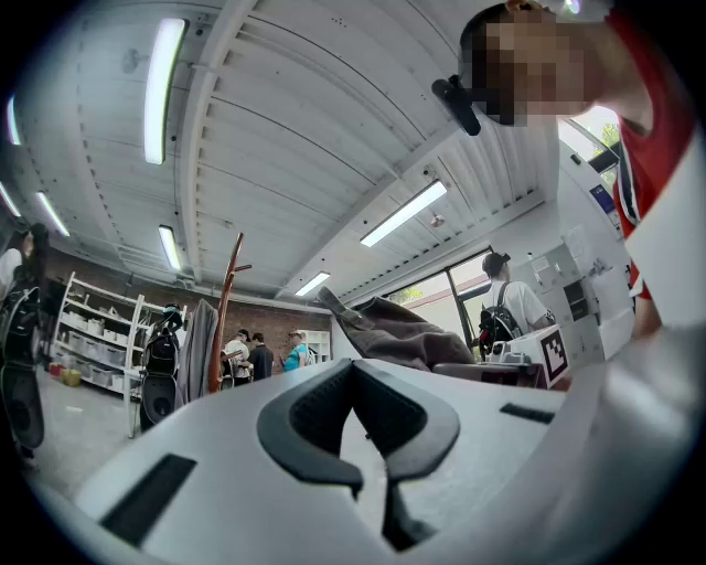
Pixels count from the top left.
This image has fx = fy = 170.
the spot at pixel (318, 280) z distance from camera ... 3.10 meters
distance from the spot at pixel (394, 166) to the spot at pixel (410, 172) ... 0.19 meters
depth to the spot at pixel (301, 269) ... 3.03 meters
camera-nearest of the spot at pixel (318, 338) and the spot at pixel (295, 180) ... the spot at pixel (295, 180)
nearest pick (the spot at pixel (394, 166), the spot at pixel (343, 263)) ... the spot at pixel (394, 166)
camera depth of the spot at pixel (410, 172) ... 1.47 meters
